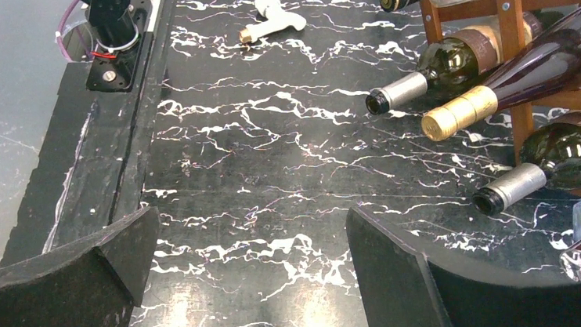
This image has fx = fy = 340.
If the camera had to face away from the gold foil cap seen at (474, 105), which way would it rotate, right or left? left
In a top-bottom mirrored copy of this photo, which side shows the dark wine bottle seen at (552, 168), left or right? right
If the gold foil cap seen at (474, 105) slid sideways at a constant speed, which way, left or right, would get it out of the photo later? left
